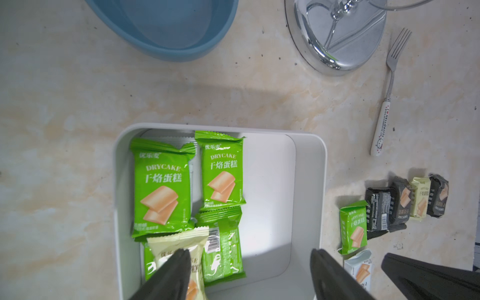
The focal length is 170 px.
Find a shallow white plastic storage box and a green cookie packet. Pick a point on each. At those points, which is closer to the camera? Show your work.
Shallow white plastic storage box: pixel (284, 156), depth ≈ 21.6 cm
Green cookie packet: pixel (222, 148), depth ≈ 16.5 cm
Depths: 16.5 < 21.6
Answer: green cookie packet
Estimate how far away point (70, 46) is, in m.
0.141
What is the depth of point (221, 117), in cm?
18.5
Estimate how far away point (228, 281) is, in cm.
18.7
